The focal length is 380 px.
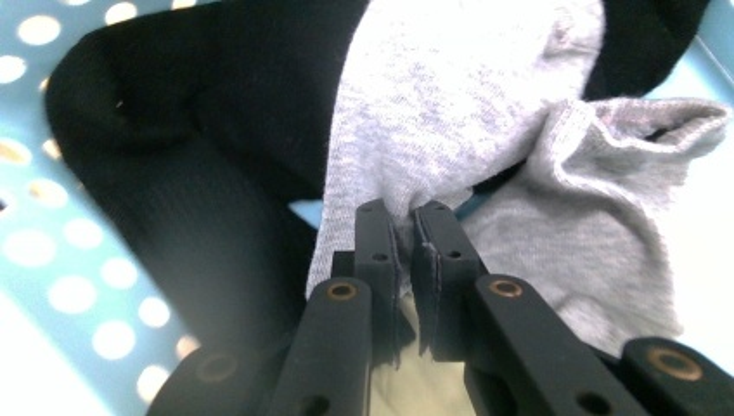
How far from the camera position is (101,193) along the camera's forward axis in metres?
0.11

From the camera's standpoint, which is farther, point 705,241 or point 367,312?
point 705,241

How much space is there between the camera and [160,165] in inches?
4.98

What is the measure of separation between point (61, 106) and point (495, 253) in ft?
0.44

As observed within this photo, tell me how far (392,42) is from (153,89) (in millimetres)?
82

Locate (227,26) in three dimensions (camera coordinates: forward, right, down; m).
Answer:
(0.133, -0.049, -0.064)

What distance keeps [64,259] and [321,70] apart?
3.83 inches

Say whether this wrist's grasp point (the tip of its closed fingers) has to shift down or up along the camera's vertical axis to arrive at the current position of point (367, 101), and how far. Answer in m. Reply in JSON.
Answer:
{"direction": "up", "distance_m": 0.037}

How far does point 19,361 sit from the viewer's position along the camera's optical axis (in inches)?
3.08

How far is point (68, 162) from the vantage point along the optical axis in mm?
109

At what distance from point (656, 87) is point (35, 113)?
21.2 cm

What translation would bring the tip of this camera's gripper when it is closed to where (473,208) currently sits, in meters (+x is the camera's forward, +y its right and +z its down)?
(0.018, 0.028, -0.006)

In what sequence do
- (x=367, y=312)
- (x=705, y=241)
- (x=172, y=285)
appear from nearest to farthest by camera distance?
(x=367, y=312) < (x=172, y=285) < (x=705, y=241)

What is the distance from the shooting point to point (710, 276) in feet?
0.49

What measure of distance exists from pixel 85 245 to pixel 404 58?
10.4cm

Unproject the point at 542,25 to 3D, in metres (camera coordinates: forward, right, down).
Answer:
(0.102, 0.048, -0.050)

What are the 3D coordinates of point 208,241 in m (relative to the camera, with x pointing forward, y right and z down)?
(0.126, -0.053, 0.012)

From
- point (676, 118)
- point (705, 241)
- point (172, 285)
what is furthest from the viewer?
point (705, 241)

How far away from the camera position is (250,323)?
124 mm

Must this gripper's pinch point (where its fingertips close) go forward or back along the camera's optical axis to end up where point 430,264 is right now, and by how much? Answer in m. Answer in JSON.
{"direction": "back", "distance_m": 0.030}

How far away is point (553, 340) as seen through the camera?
5.6cm

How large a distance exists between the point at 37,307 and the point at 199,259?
44mm

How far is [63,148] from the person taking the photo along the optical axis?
107mm

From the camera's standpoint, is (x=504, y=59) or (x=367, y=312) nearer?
(x=367, y=312)

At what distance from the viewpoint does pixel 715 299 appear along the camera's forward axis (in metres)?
0.15

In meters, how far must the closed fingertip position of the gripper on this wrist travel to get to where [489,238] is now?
0.03

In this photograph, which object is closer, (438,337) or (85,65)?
(438,337)
